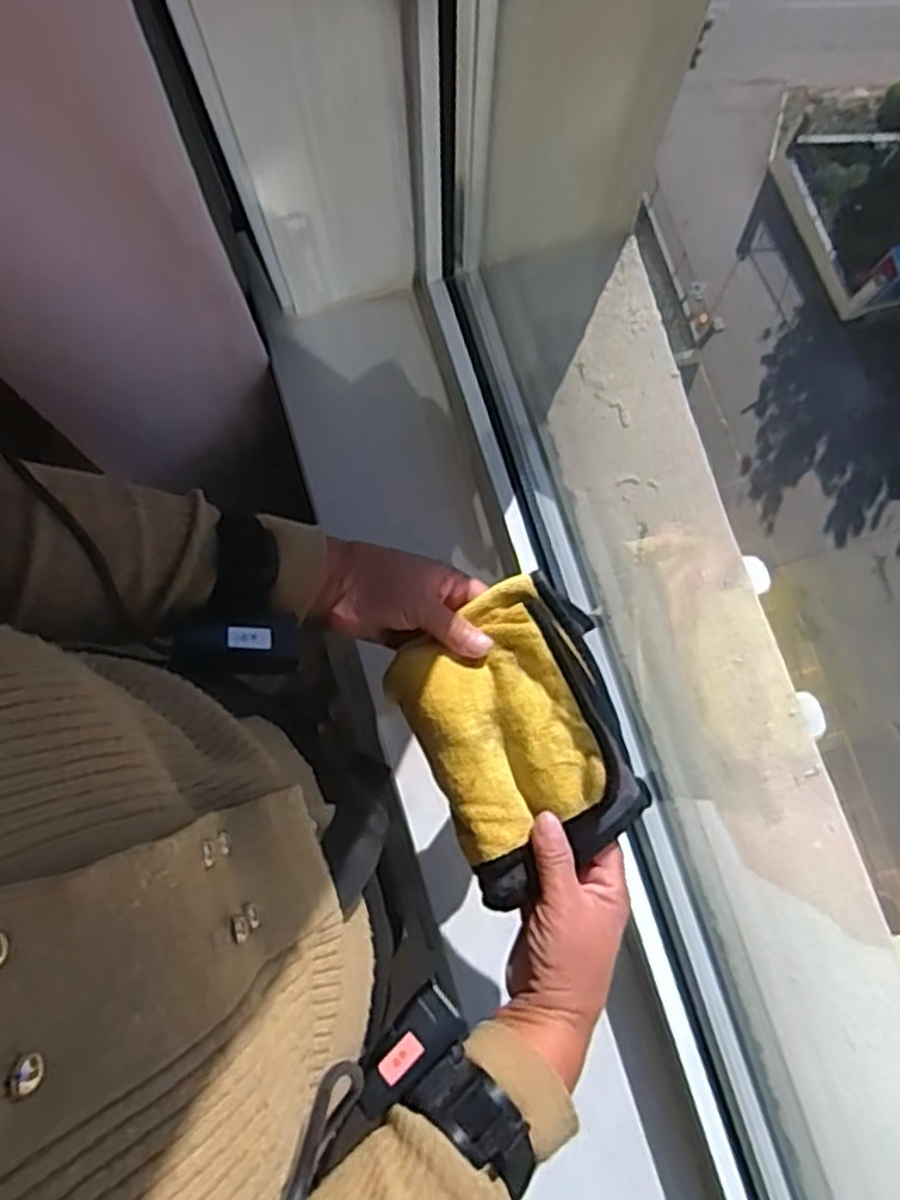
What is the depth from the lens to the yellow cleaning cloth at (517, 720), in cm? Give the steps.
Opposite edges: (469, 601), (588, 863)
Physical size parallel to the image plane: about 18.0 cm
Size in the image = sqrt((588 - 469)^2 + (863 - 601)^2) = 288 px
Focal length: about 790 px
Distance = focal length * physical size / size in the image = 790 * 18.0 / 288 = 49.4 cm
